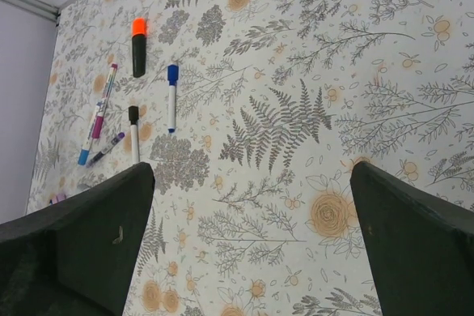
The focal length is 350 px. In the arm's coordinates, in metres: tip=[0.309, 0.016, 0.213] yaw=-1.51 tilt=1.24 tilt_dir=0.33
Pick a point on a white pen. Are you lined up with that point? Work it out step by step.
White pen: at (173, 69)
Going straight down, the gripper lands at: (398, 196)
Error right in the picture: about -0.306 m
Error up in the picture: about 0.204 m
Picture right, in the arm's axes = (cos(yaw), sin(yaw)) = (cos(-1.51), sin(-1.51)) = (0.061, -0.998)
Picture up, in the arm's axes = (-sin(yaw), cos(yaw)) = (0.998, 0.061)
Move = error right * picture right + error up * picture up = -0.306 * (0.061, -0.998) + 0.204 * (0.998, 0.061) = (0.185, 0.318) m
Goal = tip + move = (0.309, 0.016) + (0.185, 0.318) = (0.494, 0.334) m
Length of the move = sqrt(0.185^2 + 0.318^2) = 0.368 m
Lined up (within 0.02 m)? 0.368 >= 0.02, so no
